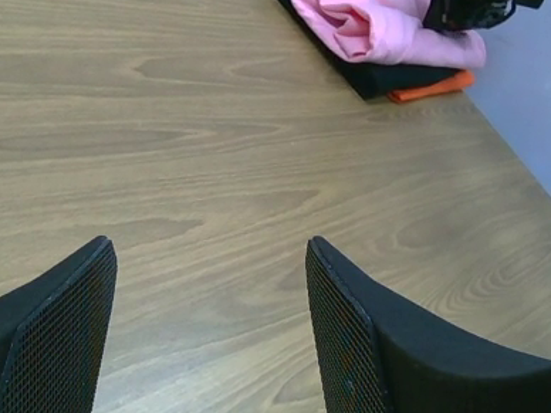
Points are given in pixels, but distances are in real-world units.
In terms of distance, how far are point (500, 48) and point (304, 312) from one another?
23.68 inches

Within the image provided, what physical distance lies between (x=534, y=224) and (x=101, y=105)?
54.1cm

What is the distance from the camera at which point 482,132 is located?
0.785 m

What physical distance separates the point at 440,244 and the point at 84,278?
484 millimetres

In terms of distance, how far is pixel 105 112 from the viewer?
407mm

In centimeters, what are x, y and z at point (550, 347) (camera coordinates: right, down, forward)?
(26.1, 13.3, 55.5)

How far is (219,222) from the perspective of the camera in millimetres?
407

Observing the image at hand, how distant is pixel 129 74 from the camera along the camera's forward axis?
1.464ft

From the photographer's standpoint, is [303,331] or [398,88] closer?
[303,331]

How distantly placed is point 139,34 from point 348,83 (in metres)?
0.265

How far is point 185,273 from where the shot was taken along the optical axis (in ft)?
1.193

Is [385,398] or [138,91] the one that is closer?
[385,398]

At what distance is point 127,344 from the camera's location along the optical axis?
312 millimetres

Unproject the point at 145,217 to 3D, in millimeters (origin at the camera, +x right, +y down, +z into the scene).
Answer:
(-88, 7, 371)

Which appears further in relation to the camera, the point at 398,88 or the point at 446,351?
the point at 398,88

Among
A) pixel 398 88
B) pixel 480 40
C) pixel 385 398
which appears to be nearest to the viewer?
pixel 385 398

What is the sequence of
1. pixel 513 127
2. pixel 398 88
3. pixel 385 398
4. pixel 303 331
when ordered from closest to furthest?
pixel 385 398 < pixel 303 331 < pixel 398 88 < pixel 513 127

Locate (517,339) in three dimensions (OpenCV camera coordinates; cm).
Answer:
(22.1, 12.2, 53.1)

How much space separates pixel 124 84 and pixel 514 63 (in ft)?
1.986

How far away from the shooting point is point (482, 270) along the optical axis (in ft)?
1.868

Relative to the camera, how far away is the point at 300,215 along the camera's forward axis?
463 millimetres

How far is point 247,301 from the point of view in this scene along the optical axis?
378mm

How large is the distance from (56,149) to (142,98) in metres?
0.100
